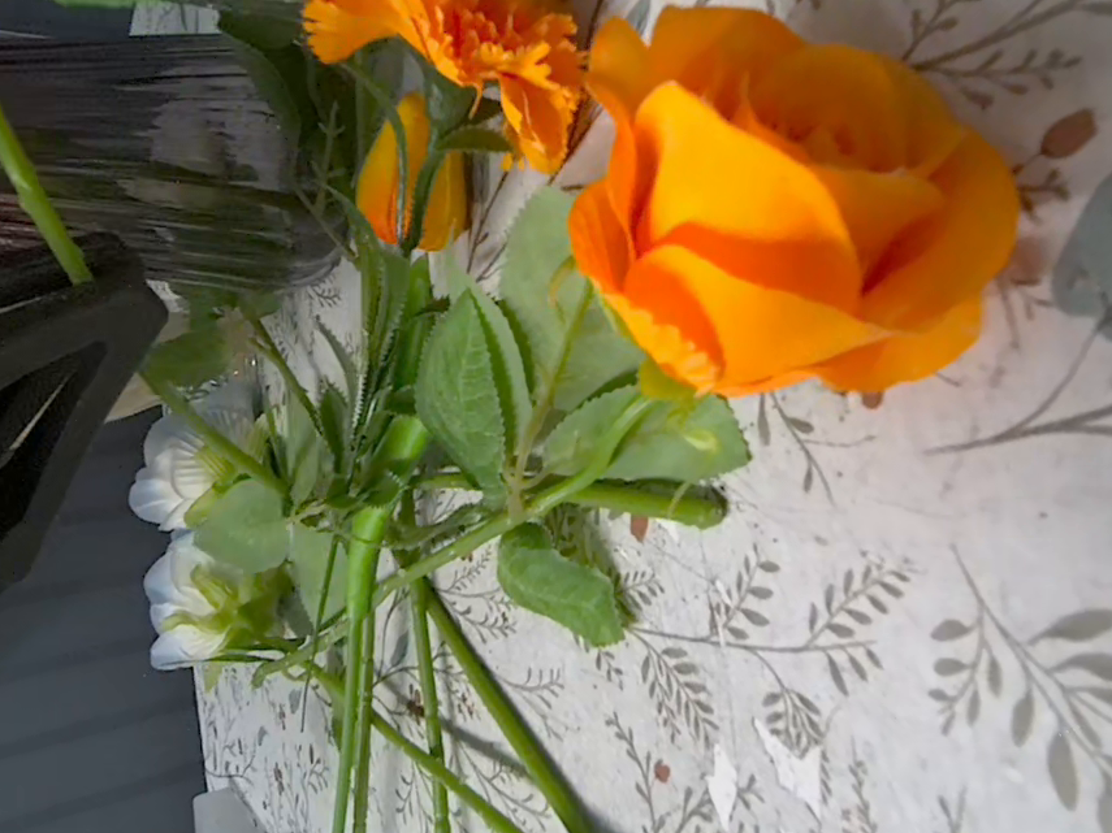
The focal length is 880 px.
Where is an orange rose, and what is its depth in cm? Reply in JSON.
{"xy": [799, 224], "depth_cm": 11.8}
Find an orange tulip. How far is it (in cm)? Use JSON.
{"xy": [392, 169], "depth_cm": 26.2}
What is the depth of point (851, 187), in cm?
11.8
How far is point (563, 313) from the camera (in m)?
0.19
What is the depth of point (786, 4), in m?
0.17
